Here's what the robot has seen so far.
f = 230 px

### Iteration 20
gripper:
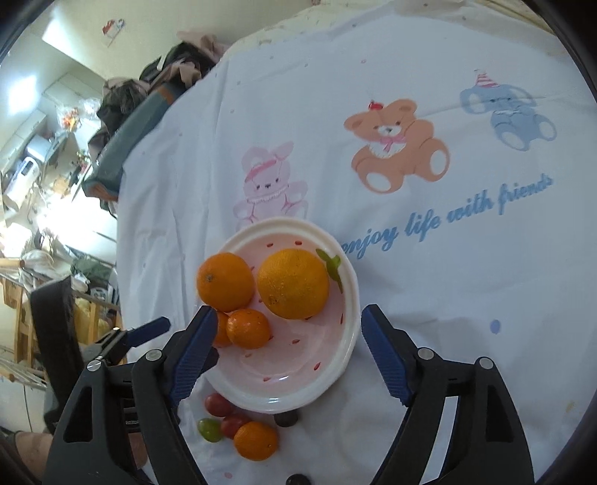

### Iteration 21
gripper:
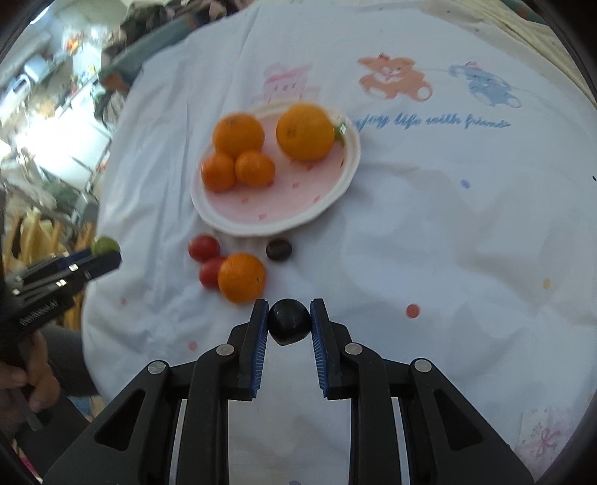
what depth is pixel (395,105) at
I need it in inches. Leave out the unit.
8.7

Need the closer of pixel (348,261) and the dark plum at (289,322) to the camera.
dark plum at (289,322)

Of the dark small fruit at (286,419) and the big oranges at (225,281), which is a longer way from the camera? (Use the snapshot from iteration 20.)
big oranges

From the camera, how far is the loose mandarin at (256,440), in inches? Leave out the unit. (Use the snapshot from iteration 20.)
6.1

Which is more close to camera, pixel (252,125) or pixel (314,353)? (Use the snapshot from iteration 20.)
pixel (314,353)

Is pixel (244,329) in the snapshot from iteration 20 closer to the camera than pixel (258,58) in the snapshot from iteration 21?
yes

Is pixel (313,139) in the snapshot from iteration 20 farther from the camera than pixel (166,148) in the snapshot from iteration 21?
no

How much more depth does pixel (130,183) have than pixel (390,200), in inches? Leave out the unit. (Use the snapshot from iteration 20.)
8.4

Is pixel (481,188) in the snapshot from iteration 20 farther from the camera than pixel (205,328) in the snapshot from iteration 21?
no

